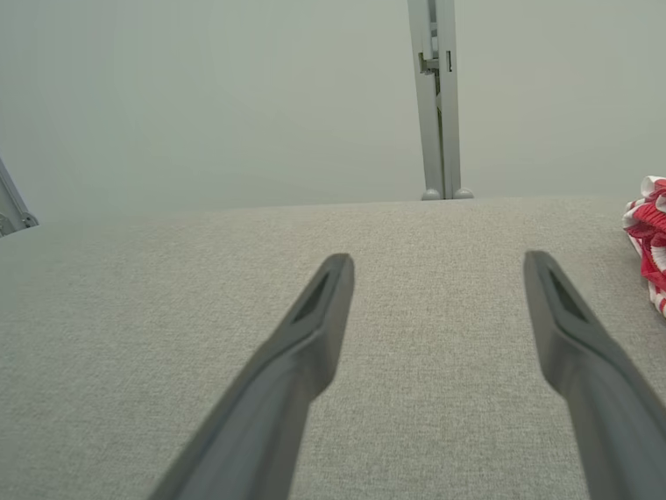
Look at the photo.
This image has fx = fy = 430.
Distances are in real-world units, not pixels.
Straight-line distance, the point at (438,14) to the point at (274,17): 29.3 cm.
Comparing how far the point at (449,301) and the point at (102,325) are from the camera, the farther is the point at (102,325).
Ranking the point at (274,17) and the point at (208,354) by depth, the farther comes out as the point at (274,17).
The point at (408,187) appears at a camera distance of 87.3 cm.
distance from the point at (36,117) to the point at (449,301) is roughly 106.9 cm
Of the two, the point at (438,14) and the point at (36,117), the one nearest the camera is the point at (438,14).
